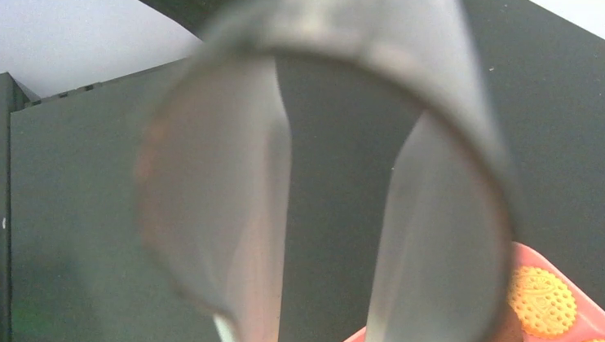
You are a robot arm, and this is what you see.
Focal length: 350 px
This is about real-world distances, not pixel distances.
Operator: How much distance lies between the spot at pixel (329, 338) and the spot at pixel (144, 332), point to point?
Robot: 12.6 cm
Operator: please estimate depth for the spot at pixel (537, 168)
Robot: 32.7 cm
Operator: Does the spot at pixel (94, 46) lie farther from the camera than the spot at pixel (299, 143)? Reply YES or NO.
Robot: YES
Operator: Depth to the spot at pixel (603, 133), please.
Robot: 35.6 cm
Operator: How far is the spot at pixel (144, 332) from me, looking through this camera?
Robot: 23.9 cm
Operator: Give the depth of the spot at pixel (165, 292) relative to the camera.
Robot: 25.6 cm
Operator: How far would I have to move to get from the spot at pixel (165, 292) to the spot at pixel (94, 46) in a straight line?
Robot: 35.1 cm
